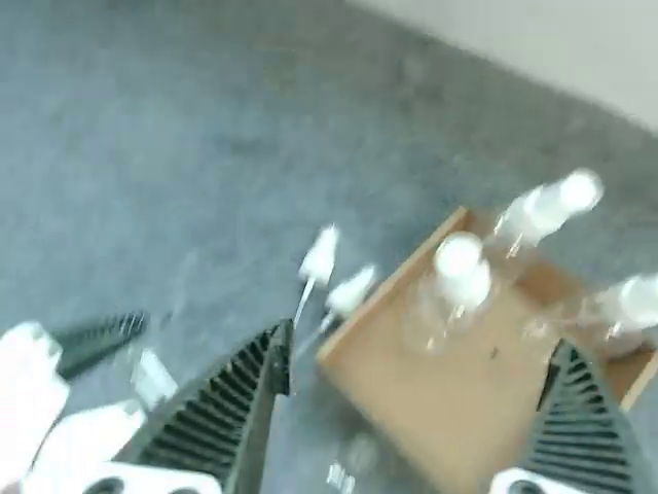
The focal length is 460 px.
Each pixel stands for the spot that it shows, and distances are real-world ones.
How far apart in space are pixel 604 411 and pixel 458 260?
0.354ft

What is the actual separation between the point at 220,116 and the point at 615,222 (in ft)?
1.089

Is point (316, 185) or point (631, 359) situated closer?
point (631, 359)

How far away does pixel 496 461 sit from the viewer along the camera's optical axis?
0.294m

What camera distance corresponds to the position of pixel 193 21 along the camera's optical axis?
1.474ft

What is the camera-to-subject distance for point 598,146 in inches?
15.13

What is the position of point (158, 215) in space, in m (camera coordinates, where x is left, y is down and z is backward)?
(0.143, -0.025, -0.366)

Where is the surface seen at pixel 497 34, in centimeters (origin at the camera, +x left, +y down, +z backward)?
(-13.5, -18.4, -40.3)

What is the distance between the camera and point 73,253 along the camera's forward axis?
0.355m

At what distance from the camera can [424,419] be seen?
11.96 inches

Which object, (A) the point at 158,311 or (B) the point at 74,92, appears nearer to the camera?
(A) the point at 158,311

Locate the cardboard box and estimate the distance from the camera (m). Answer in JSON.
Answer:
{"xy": [494, 412], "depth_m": 0.305}

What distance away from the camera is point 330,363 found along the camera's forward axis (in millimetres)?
302

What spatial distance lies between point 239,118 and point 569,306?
11.65 inches

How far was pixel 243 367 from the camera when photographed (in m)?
0.099

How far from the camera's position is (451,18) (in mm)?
415

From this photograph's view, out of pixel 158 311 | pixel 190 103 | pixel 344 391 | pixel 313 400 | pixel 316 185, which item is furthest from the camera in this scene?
pixel 190 103

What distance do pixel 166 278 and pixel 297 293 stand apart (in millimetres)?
99
